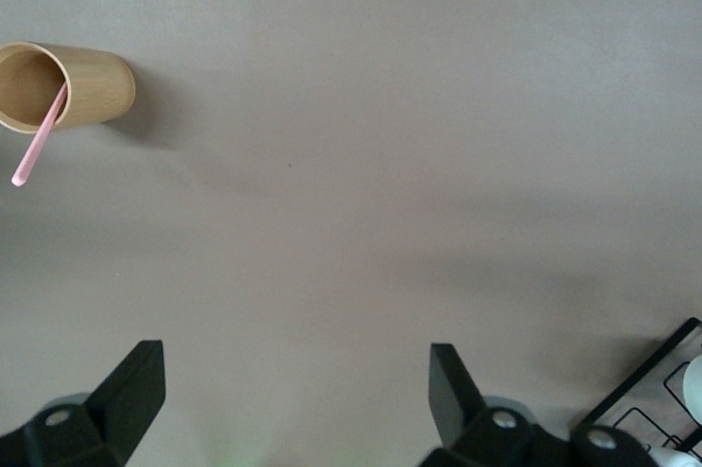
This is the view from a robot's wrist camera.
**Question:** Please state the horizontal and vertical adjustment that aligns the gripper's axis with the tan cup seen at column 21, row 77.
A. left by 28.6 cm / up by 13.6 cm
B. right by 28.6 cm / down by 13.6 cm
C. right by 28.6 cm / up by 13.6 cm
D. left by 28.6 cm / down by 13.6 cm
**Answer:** A. left by 28.6 cm / up by 13.6 cm

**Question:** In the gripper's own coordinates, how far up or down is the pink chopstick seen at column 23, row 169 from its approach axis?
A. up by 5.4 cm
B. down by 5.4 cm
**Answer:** A. up by 5.4 cm

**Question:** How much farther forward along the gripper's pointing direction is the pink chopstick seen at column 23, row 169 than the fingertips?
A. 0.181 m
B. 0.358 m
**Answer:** A. 0.181 m

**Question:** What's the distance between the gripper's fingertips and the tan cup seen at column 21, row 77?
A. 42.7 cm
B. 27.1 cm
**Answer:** A. 42.7 cm

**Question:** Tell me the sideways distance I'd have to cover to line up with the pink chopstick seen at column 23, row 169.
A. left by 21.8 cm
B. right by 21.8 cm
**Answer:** A. left by 21.8 cm

